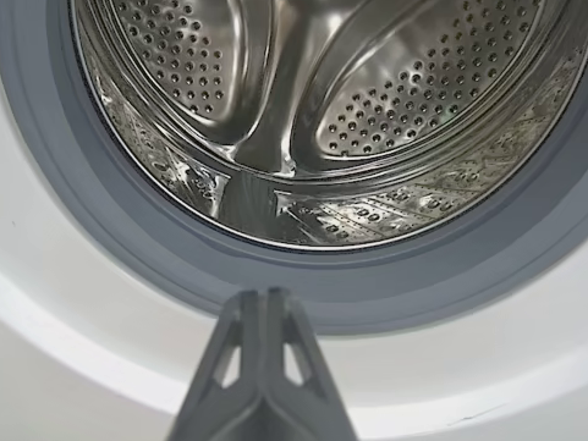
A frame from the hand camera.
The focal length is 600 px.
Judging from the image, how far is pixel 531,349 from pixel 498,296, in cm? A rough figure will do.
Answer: 5 centimeters
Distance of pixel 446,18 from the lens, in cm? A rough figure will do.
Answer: 67 centimeters
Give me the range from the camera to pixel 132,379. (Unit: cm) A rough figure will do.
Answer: 40 centimeters
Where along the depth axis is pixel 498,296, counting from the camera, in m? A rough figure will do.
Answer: 0.37 meters
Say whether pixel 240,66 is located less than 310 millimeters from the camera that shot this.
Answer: no
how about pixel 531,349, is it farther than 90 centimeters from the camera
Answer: no
